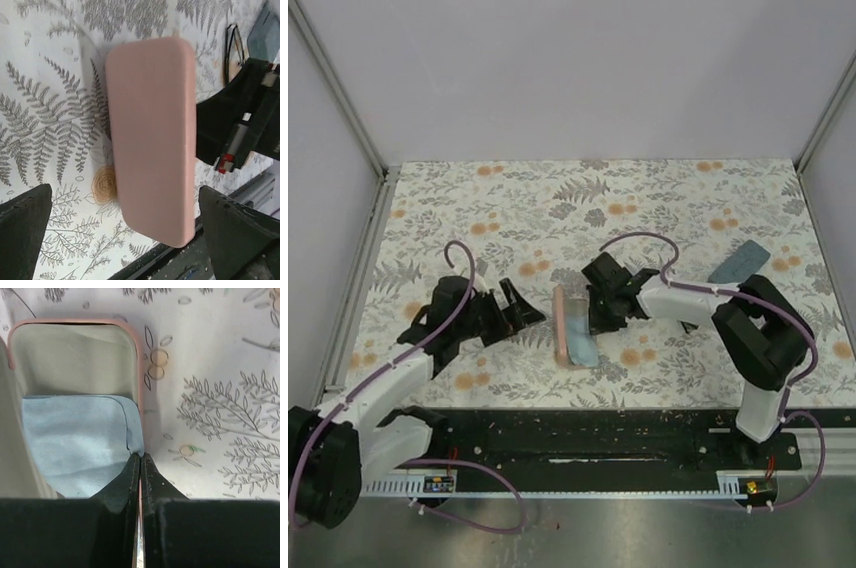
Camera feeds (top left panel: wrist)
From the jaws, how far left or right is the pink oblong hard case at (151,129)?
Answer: 21 millimetres to the right
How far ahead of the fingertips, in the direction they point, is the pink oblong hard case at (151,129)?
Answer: approx. 57 millimetres
